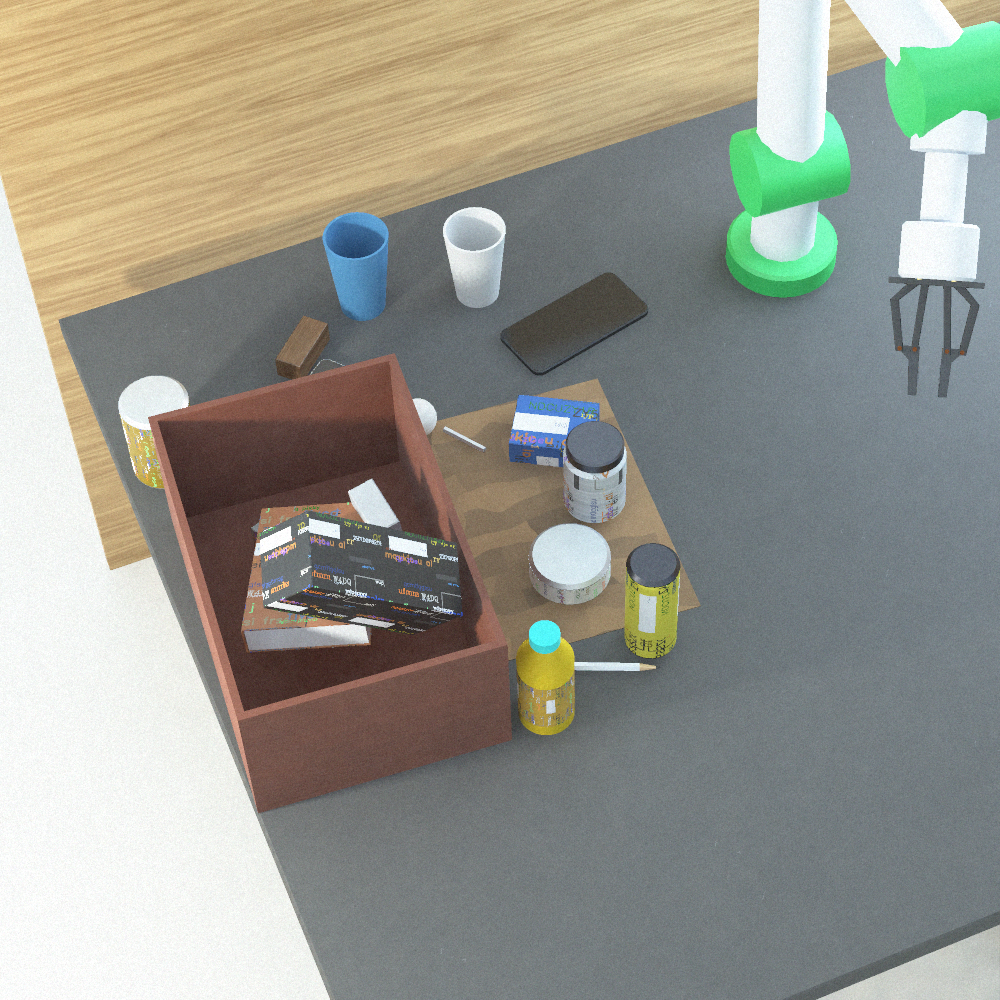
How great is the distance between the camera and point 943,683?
7.753ft

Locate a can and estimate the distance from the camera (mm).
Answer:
[651,600], 2303 mm

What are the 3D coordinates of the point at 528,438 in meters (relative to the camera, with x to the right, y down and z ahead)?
(0.031, -0.066, 2.526)

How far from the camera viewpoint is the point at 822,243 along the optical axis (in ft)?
8.80

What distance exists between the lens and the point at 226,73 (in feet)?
8.75

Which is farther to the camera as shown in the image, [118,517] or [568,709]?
[118,517]

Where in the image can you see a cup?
(358,263)

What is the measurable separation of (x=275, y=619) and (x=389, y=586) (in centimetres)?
14.5

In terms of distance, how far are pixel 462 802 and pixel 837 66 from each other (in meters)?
1.25

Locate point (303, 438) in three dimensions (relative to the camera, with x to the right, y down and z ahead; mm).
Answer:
(-206, -64, 2470)

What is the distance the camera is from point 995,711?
2.34 m

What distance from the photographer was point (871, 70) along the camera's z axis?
9.529 feet

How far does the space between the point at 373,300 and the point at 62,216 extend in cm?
38.7

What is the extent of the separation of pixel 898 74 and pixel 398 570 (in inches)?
27.95

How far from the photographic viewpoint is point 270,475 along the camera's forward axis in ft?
8.20

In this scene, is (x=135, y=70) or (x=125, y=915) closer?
(x=135, y=70)

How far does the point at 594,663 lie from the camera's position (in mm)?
2379

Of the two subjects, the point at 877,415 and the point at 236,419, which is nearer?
the point at 236,419

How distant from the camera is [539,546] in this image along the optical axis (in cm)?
243.6
